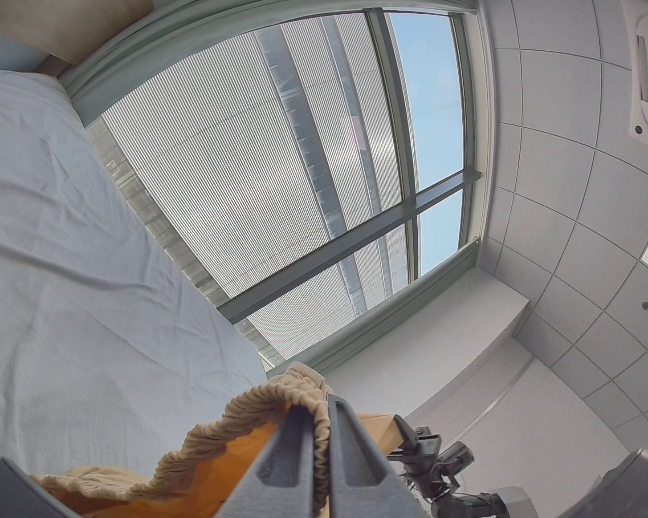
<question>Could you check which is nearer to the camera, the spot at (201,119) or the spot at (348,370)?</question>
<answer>the spot at (201,119)</answer>
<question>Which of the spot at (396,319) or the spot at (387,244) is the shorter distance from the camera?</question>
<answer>the spot at (387,244)</answer>
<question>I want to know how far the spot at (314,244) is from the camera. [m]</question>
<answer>around 1.61 m</answer>
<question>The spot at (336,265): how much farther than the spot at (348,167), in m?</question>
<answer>around 0.24 m</answer>
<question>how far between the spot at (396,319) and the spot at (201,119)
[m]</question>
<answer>around 2.24 m</answer>
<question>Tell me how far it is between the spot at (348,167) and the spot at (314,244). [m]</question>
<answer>around 0.57 m</answer>
